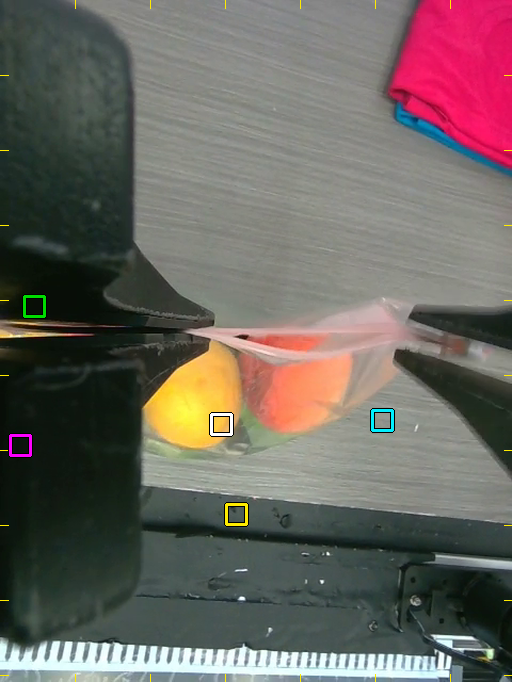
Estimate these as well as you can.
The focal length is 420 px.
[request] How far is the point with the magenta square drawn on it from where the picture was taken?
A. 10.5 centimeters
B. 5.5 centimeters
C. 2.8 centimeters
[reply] C
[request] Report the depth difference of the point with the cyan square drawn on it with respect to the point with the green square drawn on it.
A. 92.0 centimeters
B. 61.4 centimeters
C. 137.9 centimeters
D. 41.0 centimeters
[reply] D
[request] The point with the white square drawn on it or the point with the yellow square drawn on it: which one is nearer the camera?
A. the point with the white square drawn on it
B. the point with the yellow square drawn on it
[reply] A
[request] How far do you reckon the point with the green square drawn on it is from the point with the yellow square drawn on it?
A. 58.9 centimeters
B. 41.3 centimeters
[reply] B
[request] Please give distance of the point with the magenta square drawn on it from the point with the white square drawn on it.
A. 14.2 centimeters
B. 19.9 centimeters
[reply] B
